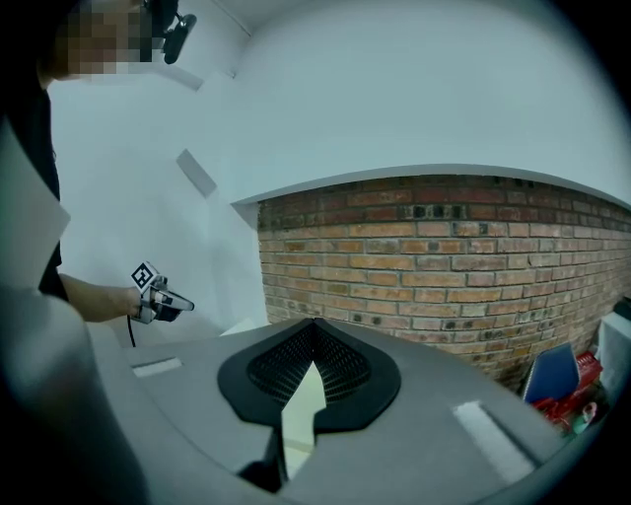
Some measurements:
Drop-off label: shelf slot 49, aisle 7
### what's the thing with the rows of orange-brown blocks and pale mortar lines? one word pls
Wall

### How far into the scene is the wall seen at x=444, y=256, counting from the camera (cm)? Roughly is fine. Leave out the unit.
41

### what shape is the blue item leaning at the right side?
It's a flat, roughly rectangular panel.

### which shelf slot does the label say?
The label says shelf slot 49.

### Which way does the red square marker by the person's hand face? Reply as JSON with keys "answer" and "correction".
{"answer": null, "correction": "The square marker by the hand is black and white, not red."}

